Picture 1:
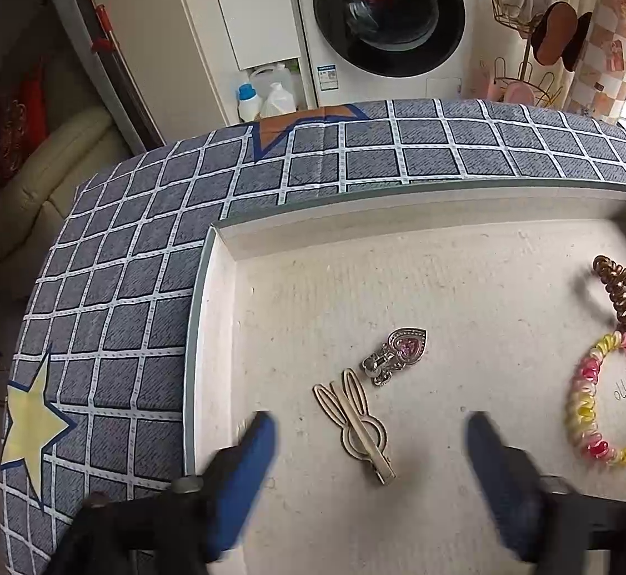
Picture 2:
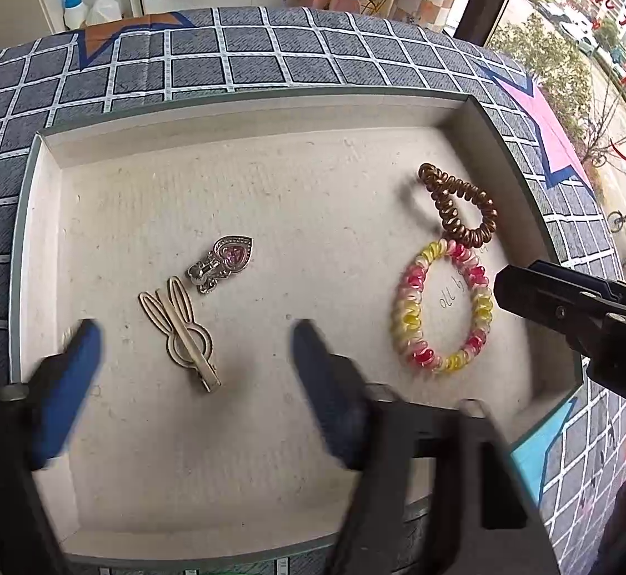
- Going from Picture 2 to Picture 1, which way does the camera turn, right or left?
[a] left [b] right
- a
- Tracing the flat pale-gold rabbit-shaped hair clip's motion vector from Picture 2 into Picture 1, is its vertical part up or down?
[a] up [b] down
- b
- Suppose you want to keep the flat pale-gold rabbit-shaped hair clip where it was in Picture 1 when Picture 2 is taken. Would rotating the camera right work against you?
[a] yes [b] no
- a
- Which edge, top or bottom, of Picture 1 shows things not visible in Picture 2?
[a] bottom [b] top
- b
